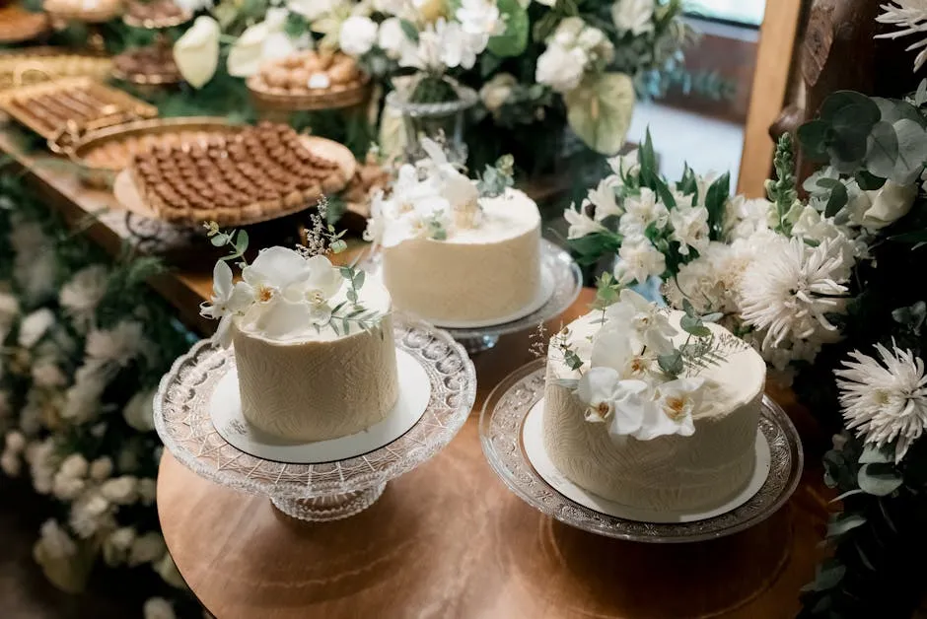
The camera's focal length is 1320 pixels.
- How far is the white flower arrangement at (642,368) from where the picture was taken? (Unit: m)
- 1.19 m
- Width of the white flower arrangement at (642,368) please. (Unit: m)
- 0.15 m
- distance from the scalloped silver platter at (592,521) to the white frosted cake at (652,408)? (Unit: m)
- 0.13 m
